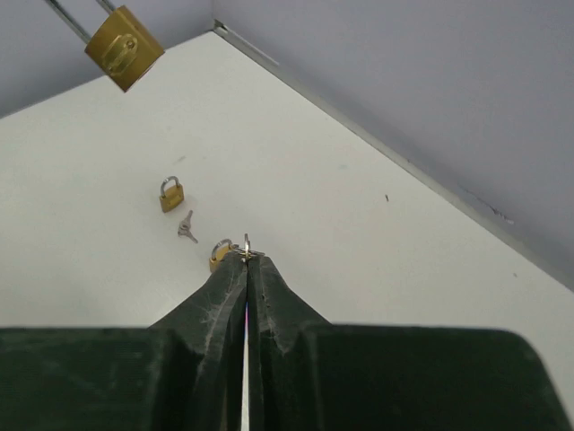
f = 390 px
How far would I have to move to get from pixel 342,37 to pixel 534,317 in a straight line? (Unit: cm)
50.0 cm
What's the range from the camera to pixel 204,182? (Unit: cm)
58.3 cm
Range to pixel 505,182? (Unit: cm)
58.7 cm
